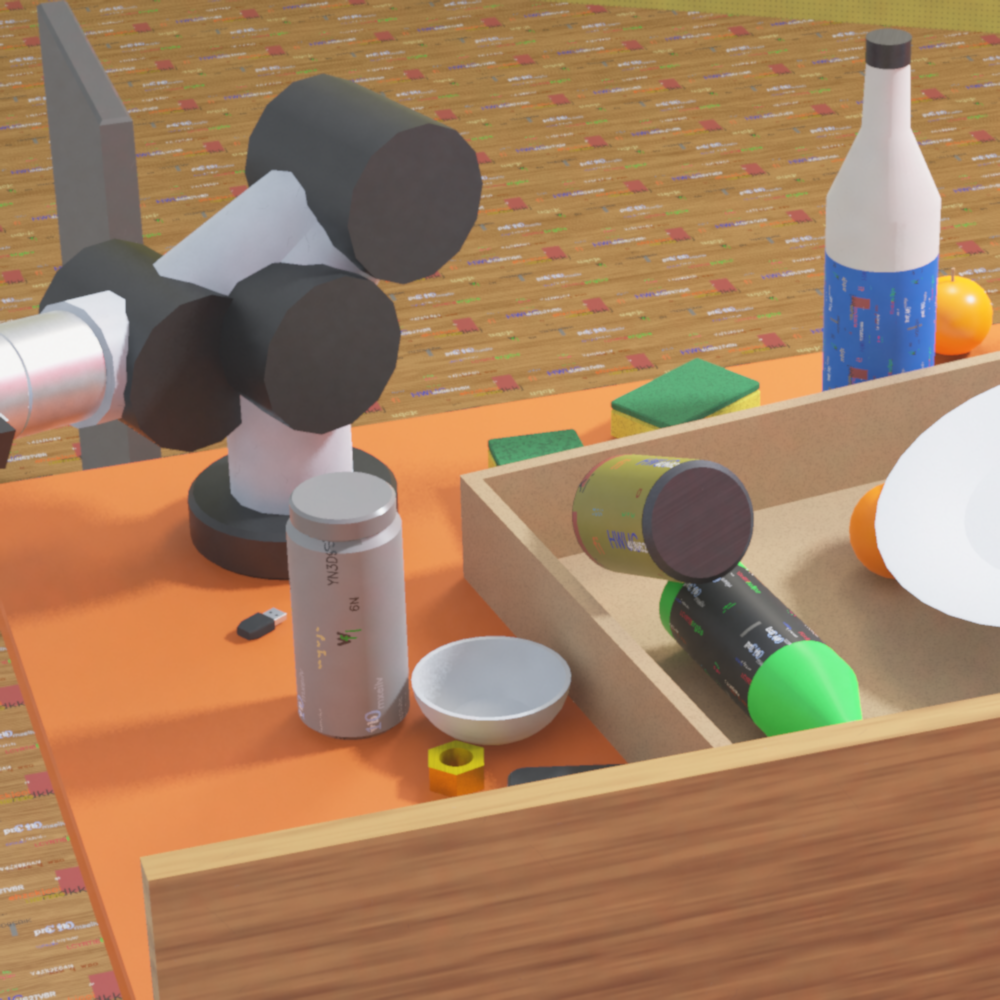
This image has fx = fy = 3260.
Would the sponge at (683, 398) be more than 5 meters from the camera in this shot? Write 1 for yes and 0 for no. 0
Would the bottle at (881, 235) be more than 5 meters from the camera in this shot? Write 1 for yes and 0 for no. 0
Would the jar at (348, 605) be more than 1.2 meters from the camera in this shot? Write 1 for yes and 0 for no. 1
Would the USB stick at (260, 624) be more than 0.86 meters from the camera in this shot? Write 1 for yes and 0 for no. 1
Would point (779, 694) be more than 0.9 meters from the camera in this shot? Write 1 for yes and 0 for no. 1
